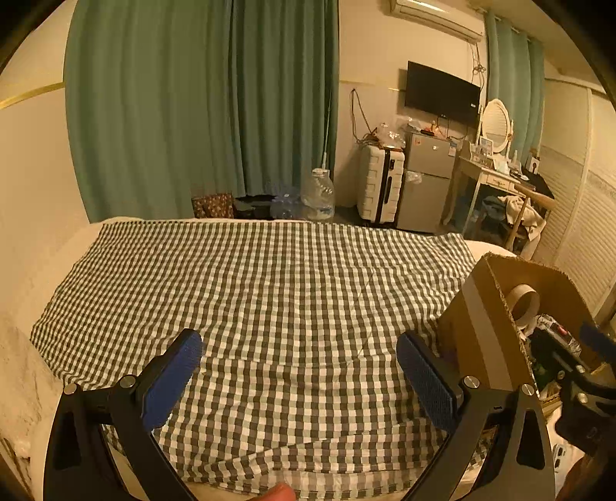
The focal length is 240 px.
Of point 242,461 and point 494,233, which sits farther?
point 494,233

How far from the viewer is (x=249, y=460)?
0.657 feet

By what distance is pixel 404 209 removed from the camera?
169.0cm

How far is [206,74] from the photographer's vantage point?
1.23m

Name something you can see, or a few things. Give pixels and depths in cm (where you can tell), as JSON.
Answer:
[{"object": "box", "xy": [481, 320], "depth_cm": 23.2}, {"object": "chair", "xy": [518, 223]}, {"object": "small fridge", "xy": [427, 181], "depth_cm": 153.3}, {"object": "bare checked cloth", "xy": [269, 293], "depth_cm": 42.5}, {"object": "white suitcase", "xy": [379, 189], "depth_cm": 162.3}, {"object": "water jug", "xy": [317, 192]}]

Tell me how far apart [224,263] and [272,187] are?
6.046 ft

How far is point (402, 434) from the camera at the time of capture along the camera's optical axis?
21.7 centimetres

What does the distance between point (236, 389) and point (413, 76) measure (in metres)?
2.22

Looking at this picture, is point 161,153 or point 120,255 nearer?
point 120,255

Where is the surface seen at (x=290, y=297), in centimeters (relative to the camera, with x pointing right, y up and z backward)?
(-1.4, -6.0, -41.7)

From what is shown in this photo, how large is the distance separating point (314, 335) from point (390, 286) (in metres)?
0.18

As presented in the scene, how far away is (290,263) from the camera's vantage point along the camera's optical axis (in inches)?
18.91

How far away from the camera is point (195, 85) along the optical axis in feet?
3.78

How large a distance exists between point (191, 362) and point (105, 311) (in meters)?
0.45

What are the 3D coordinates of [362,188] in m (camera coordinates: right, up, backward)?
(0.497, 0.584, -1.744)

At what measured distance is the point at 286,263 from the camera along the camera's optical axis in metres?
0.48

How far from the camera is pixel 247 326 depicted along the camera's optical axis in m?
0.37

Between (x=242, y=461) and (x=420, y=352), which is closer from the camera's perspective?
(x=420, y=352)
